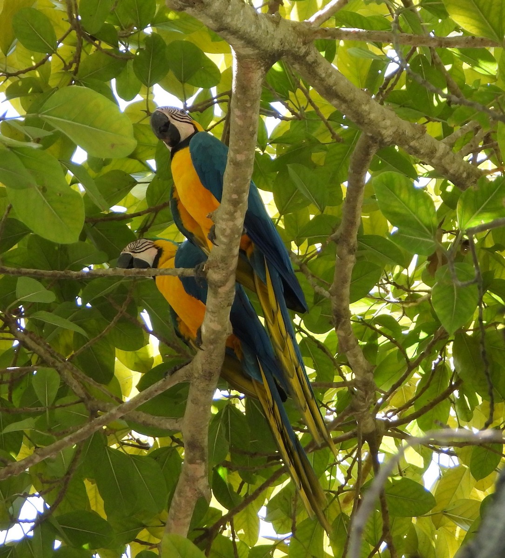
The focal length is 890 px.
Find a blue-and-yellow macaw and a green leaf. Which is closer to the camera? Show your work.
Blue-and-yellow macaw: pixel (254, 246), depth ≈ 195.9 cm
Green leaf: pixel (90, 121), depth ≈ 150.3 cm
Compare the depths: 150.3 < 195.9
Closer to the camera: green leaf
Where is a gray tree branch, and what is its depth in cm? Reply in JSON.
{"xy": [218, 289], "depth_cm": 168.7}
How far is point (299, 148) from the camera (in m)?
1.998
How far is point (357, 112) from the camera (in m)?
1.669
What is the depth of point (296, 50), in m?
1.507
